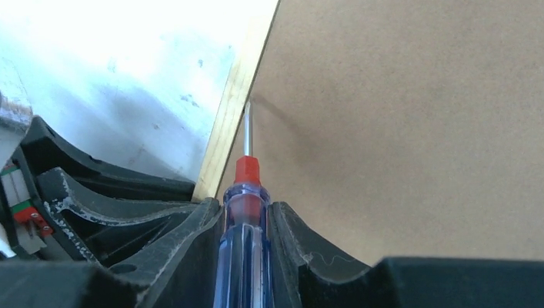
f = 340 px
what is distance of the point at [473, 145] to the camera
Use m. I'd estimate 0.225 m.
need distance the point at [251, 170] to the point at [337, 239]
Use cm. Somewhere around 13.1 cm.
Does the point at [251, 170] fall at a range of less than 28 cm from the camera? Yep
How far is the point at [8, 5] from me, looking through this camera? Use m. It's roughly 0.216 m from the lens.
